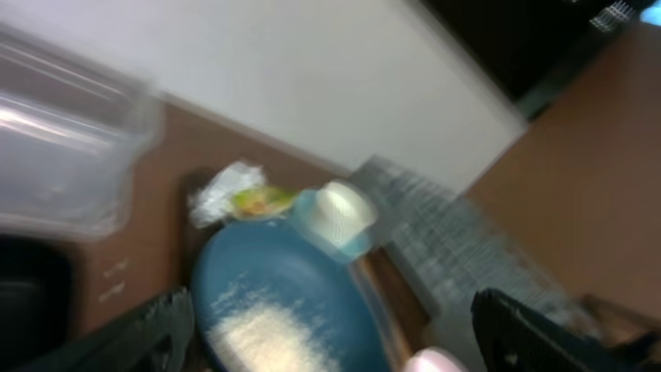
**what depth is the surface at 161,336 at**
8.4 centimetres, roughly.

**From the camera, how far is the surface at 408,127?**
The surface at 408,127 sits about 83.8 centimetres away.

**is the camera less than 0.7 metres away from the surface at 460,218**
No

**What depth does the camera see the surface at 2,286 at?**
The surface at 2,286 sits about 21.3 centimetres away.

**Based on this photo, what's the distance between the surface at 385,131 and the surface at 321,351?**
roughly 58.4 centimetres

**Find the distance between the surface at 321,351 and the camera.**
33.1 centimetres or so.

